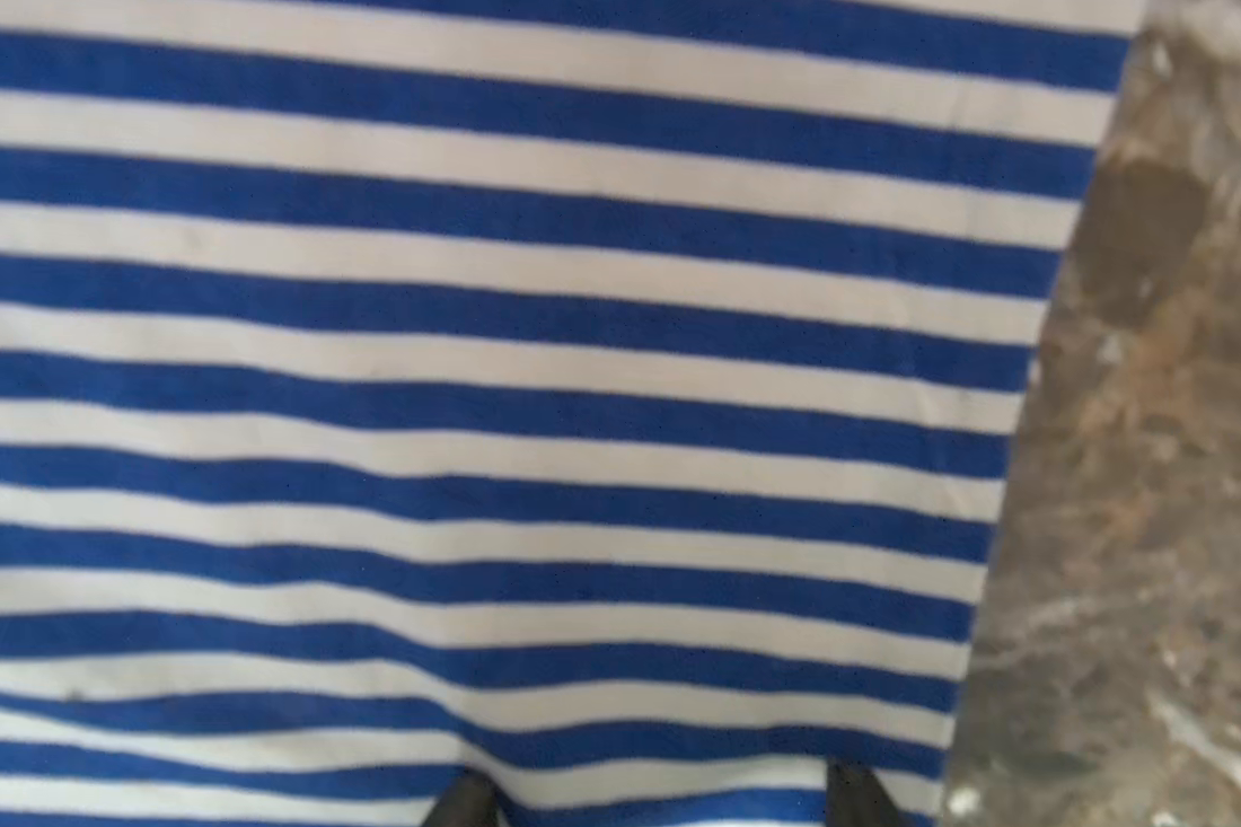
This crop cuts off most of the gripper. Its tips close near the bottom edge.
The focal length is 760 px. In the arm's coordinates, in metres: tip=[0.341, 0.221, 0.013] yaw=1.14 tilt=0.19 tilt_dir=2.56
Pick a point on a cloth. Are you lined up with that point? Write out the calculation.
Cloth: at (285, 232)
Spot straight below the gripper: (666, 809)
Error right in the image ≈ -0.037 m
Error up in the image ≈ 0.068 m
Image right, in the arm's axes = (cos(yaw), sin(yaw)) = (cos(1.14), sin(1.14)) = (0.418, 0.909)
Image up, in the arm's axes = (-sin(yaw), cos(yaw)) = (-0.909, 0.418)
Move = error right * image right + error up * image up = -0.037 * (0.418, 0.909) + 0.068 * (-0.909, 0.418) = (-0.077, -0.005) m
Goal = tip + move = (0.341, 0.221) + (-0.077, -0.005) = (0.264, 0.216) m
Length of the move = sqrt((-0.077)^2 + (-0.005)^2) = 0.077 m
Lined up (within 0.02 m)? 0.077 >= 0.02, so no
